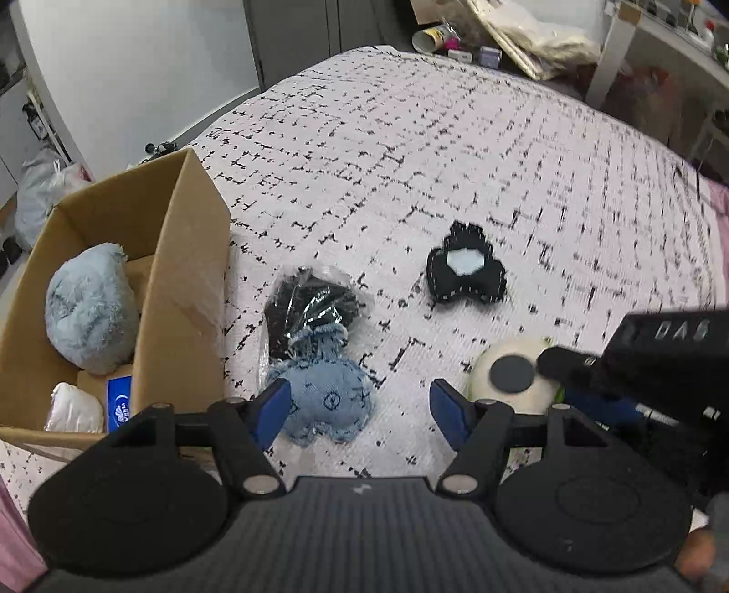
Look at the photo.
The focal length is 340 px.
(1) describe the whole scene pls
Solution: A white cloth with small dark marks covers the work surface, and blue, black and cream soft items are spread over it. A cardboard box on the left holds a grey-blue bundle, a small white item and a blue packet. Black gripper parts fill the bottom and right of the view, and there's some clutter at the far edge.
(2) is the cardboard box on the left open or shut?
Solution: It's open, with its contents visible.
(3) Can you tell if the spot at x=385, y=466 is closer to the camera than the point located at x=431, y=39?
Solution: Yes
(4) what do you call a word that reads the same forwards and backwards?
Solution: A palindrome
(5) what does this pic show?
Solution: A black gripper over a white patterned cloth with several soft bundled items on it and a cardboard box to the left.
